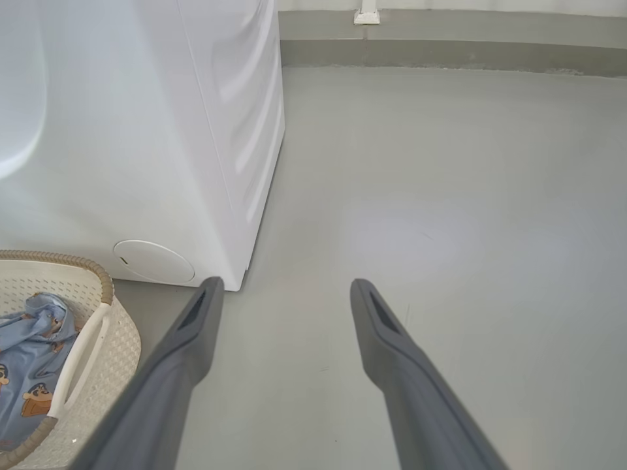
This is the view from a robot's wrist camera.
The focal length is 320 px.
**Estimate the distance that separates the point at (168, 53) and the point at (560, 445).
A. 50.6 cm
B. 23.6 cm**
A. 50.6 cm

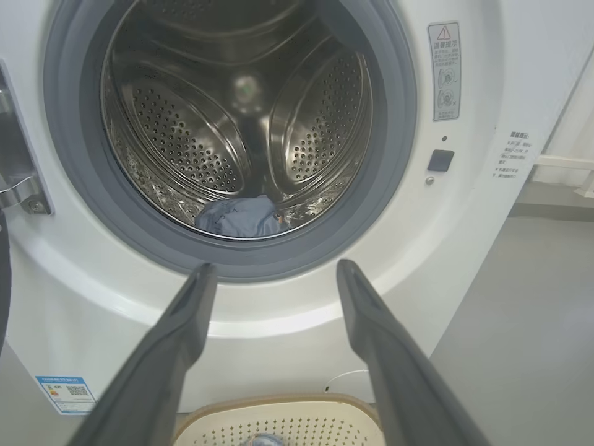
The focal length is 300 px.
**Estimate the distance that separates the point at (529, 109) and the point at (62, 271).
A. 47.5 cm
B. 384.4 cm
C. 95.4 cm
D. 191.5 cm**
A. 47.5 cm

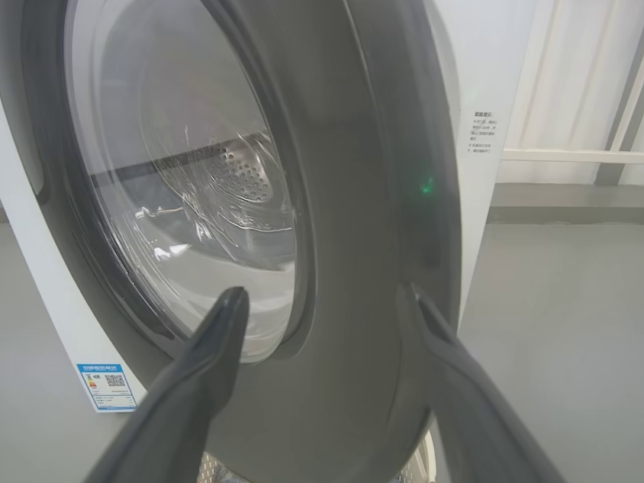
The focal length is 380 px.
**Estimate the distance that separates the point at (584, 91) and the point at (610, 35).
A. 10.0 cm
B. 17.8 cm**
B. 17.8 cm

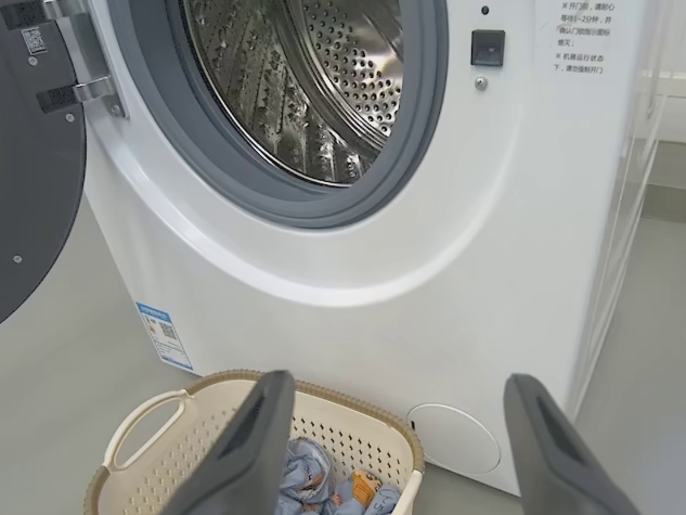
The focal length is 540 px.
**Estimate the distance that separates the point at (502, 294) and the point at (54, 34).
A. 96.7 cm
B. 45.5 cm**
B. 45.5 cm

